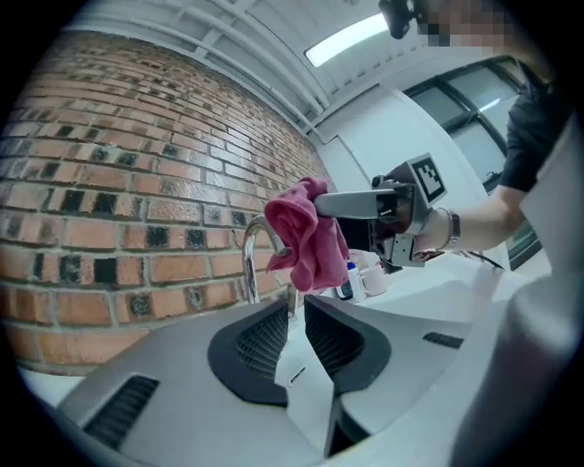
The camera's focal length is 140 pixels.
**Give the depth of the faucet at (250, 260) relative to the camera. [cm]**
25.3 cm

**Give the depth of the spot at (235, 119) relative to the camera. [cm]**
54.1 cm

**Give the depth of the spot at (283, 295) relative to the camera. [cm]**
38.1 cm

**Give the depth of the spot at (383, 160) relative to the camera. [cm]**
121.2 cm

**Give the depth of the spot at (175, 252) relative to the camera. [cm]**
21.9 cm

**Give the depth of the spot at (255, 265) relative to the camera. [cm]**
35.2 cm

